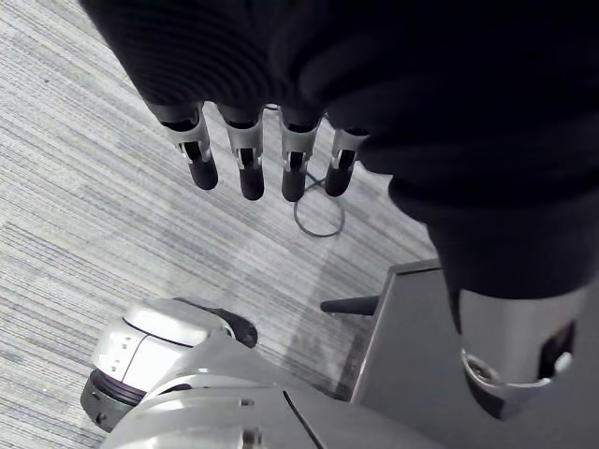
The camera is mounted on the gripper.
(1) Where along the depth axis is the surface at (367, 250), counting from the camera?
Solution: 74 cm
(2) Tell me how far into the scene the surface at (45, 33) sits, measured from the camera.
Solution: 53 cm
(3) What is the depth value of the surface at (104, 222)?
Solution: 52 cm
(4) Estimate the camera's range to the surface at (68, 121).
Solution: 53 cm
(5) Checking: how far is the surface at (327, 415) from the surface at (162, 232)?
Solution: 53 cm
(6) what is distance of the surface at (162, 232) to the camera
Solution: 56 cm
(7) The surface at (327, 415) is how far from the camera?
Solution: 13 cm
(8) What's the camera depth reading for the surface at (60, 91)?
Solution: 53 cm
